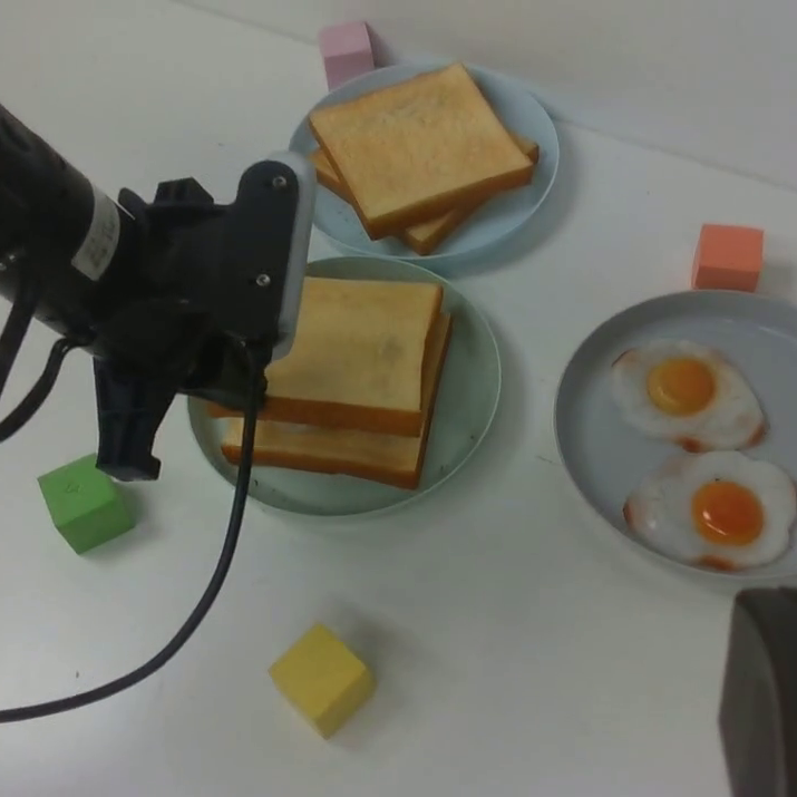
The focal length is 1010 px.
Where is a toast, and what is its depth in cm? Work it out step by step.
Pixel: (416, 143)
Endpoints: (340, 178), (497, 117)
Size in pixels = √((497 - 340)² + (178 - 117)²) = 168 px
Real size ≈ 11.5 cm
Depth = focal length · real size / size in pixels = 1010 · 11.5 / 168 = 69.1 cm
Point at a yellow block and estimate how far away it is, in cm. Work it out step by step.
Pixel: (321, 678)
Endpoints: (292, 647), (354, 711)
Size in pixels = √((354 - 292)² + (711 - 647)²) = 89 px
Real size ≈ 4.4 cm
Depth = focal length · real size / size in pixels = 1010 · 4.4 / 89 = 49.9 cm
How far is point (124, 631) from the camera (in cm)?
54.3
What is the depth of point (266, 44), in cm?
80.5
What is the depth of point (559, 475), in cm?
57.2
